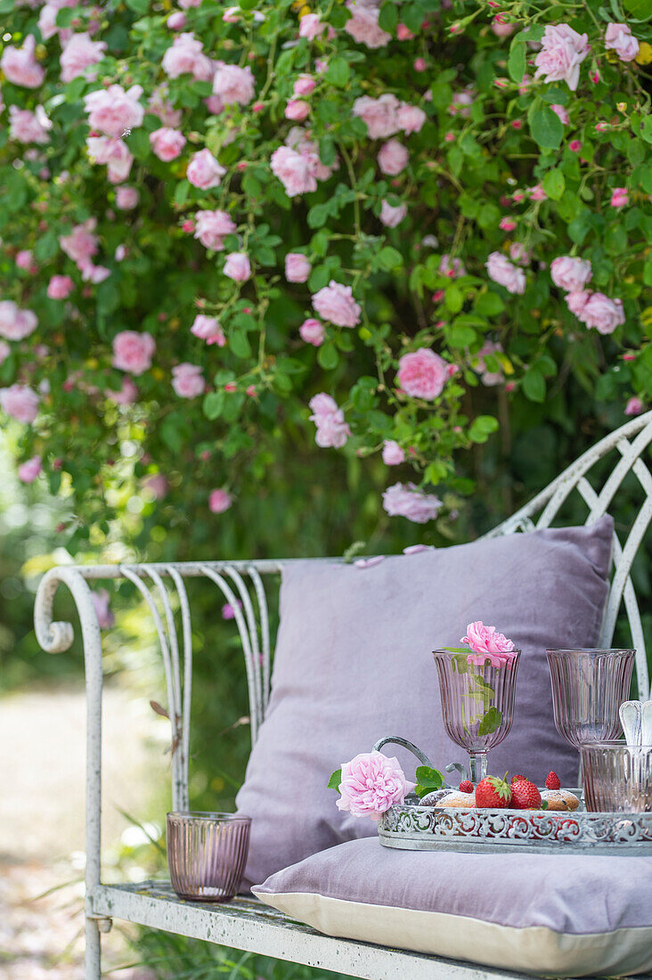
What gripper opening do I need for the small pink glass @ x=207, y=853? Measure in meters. The small pink glass @ x=207, y=853: about 0.08 m.
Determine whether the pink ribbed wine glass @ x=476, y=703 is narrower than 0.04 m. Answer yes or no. no
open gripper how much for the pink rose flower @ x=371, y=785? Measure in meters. 0.07 m
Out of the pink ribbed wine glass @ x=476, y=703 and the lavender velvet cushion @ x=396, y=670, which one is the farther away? The lavender velvet cushion is deeper.
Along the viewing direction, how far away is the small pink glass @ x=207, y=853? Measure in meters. I'd say 1.84 m.
